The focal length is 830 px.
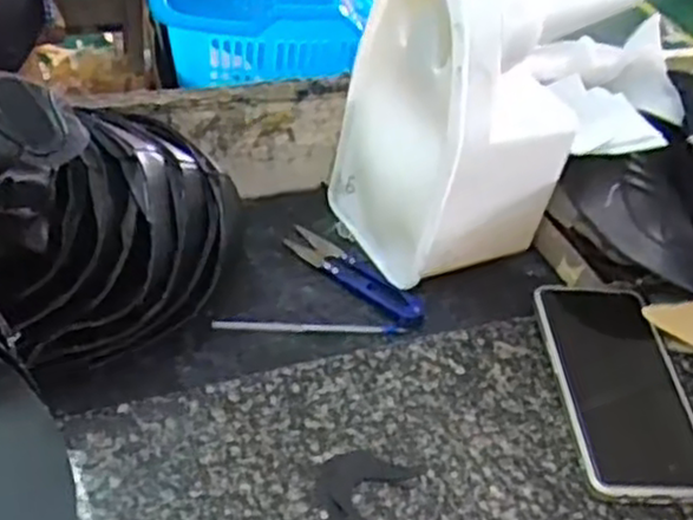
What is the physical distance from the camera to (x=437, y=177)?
539mm

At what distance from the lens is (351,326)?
555 millimetres

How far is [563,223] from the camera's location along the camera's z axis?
61.7cm

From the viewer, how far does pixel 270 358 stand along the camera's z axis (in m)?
0.528

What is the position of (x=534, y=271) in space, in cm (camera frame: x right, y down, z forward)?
(14.2, 0.9, 63.2)

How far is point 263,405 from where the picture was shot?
47.3 centimetres

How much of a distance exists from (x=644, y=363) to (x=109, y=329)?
0.336 metres

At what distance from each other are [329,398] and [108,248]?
0.153 meters

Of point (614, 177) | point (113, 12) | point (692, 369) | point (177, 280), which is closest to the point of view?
point (177, 280)

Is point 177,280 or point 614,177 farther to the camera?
point 614,177

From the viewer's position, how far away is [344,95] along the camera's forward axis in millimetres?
617

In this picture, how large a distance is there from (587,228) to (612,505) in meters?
0.215

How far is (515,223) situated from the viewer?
61.8 centimetres

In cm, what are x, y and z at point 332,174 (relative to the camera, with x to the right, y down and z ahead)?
(-1.1, -6.6, 65.5)

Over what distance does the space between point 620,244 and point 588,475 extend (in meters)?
0.179

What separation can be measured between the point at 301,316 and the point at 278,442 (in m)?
0.126

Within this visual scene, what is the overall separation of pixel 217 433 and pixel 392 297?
17.5cm

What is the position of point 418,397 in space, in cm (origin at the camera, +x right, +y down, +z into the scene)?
(4.3, 8.2, 49.2)

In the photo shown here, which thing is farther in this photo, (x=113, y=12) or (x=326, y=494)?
(x=113, y=12)

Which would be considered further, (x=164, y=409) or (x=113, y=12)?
(x=113, y=12)

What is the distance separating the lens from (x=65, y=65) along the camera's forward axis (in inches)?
92.43

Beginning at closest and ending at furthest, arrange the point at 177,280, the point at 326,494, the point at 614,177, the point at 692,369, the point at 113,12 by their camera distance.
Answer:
the point at 326,494 → the point at 177,280 → the point at 692,369 → the point at 614,177 → the point at 113,12

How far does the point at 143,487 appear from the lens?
423 millimetres
